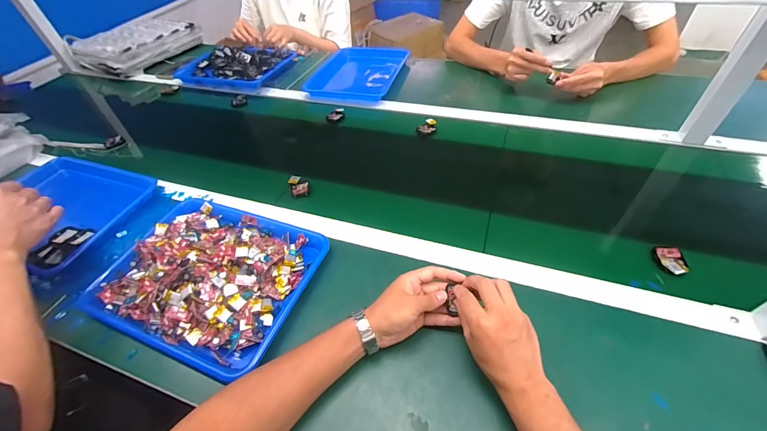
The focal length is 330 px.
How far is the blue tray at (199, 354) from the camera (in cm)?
53.6
